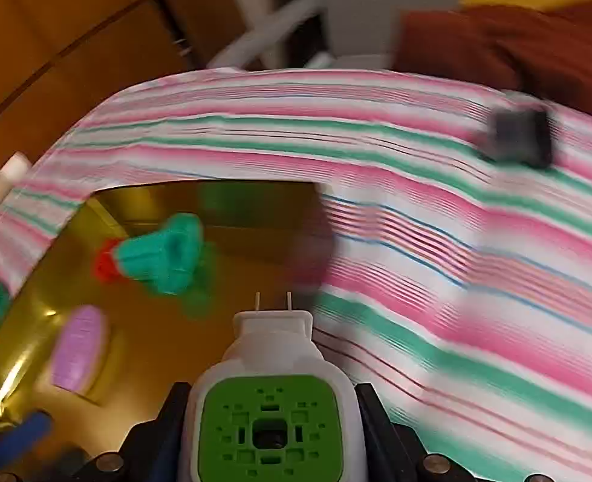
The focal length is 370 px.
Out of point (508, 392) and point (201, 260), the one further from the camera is point (201, 260).
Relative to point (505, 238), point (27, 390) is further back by three centimetres.
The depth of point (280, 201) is twenty-six centimetres.
